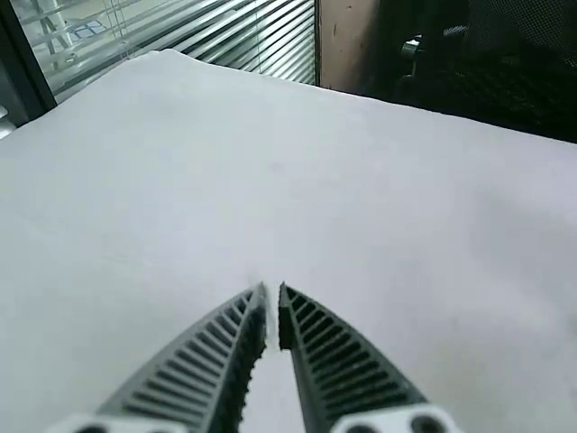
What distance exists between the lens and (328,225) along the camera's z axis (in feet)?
1.032

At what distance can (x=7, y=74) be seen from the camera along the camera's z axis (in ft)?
1.468

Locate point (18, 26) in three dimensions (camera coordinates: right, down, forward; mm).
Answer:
(-294, -204, 438)

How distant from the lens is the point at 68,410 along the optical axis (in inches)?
9.18

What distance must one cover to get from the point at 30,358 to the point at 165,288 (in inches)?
3.58

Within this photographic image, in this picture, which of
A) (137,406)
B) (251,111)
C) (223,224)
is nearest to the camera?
(137,406)

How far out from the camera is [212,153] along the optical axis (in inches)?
15.26

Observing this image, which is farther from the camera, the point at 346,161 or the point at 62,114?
the point at 62,114

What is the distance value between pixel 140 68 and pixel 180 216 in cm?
28.7

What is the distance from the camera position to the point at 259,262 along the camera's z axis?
29.5cm

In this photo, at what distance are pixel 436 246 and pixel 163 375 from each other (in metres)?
0.244

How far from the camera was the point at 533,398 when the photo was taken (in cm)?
21.8

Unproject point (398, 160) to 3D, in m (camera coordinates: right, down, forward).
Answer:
(0.097, -0.049, 0.364)

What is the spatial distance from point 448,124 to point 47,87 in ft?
1.491

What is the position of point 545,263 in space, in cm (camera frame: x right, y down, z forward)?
(17.3, 3.3, 27.7)

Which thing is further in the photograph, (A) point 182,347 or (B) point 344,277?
(B) point 344,277

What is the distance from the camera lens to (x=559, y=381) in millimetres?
223

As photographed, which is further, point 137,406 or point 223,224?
point 223,224

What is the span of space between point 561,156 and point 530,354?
20.0cm

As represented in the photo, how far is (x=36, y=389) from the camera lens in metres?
0.244

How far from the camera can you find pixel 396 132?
392mm

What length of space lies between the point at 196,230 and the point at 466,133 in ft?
0.862

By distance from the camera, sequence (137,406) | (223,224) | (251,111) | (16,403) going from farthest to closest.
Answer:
(251,111)
(223,224)
(16,403)
(137,406)
